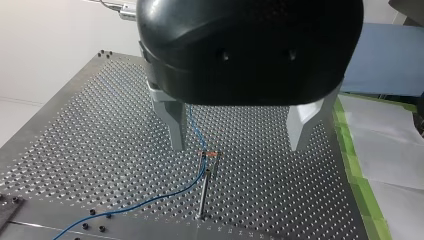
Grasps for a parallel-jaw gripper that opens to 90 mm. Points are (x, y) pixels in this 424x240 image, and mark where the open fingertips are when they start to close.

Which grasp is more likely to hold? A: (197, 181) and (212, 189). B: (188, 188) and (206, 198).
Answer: A

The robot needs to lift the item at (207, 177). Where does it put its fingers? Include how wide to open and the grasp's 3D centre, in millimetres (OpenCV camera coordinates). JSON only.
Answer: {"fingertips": [[197, 183], [214, 186]], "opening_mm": 32, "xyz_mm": [-17, 101, 553]}

